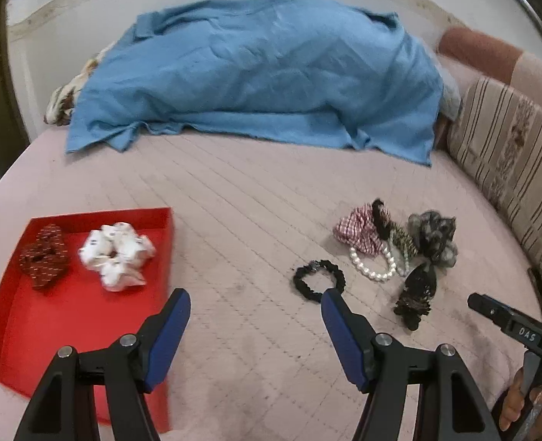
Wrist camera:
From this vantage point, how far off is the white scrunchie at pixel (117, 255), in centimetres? 20.4cm
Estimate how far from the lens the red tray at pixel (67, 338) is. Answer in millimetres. 153mm
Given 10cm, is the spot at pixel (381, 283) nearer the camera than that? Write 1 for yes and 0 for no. 0
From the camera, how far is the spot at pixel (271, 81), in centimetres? 45.3cm
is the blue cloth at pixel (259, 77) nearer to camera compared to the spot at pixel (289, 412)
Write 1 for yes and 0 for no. 0
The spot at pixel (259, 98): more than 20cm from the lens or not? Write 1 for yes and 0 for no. 1
